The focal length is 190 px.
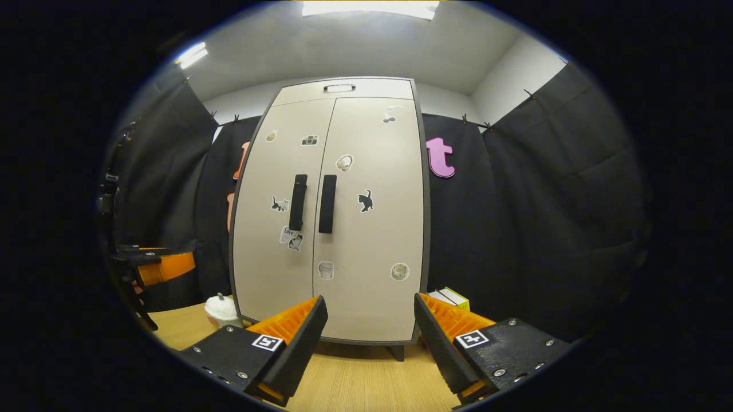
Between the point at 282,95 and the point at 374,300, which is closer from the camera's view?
the point at 374,300

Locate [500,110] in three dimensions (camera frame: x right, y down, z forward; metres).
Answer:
(1.268, -1.082, 1.119)

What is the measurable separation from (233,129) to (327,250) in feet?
3.870

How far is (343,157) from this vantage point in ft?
1.421

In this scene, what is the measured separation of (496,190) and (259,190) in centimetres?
110.8

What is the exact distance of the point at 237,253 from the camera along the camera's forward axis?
41.1 cm

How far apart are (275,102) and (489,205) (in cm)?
113.5

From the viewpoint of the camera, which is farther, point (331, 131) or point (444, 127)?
point (444, 127)

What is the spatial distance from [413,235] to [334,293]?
0.794ft

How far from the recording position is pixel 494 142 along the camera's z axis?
2.869 feet

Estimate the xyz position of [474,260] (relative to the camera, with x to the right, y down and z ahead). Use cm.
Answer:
(53.8, 28.5, 77.4)

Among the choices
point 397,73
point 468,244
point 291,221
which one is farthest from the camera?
point 397,73

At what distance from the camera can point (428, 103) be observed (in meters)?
1.535

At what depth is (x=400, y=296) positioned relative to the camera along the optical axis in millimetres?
378

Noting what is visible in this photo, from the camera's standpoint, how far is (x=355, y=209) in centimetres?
41.0

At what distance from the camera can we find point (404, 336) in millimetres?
362

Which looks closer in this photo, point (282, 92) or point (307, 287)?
point (307, 287)

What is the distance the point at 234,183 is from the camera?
81.7cm

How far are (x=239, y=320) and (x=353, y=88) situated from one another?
96.7cm

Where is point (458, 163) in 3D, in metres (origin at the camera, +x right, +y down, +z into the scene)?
(0.517, -0.302, 0.908)

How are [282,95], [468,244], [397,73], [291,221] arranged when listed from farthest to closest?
[397,73] > [468,244] > [282,95] > [291,221]

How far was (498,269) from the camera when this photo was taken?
733mm

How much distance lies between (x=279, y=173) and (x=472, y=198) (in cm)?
89.1
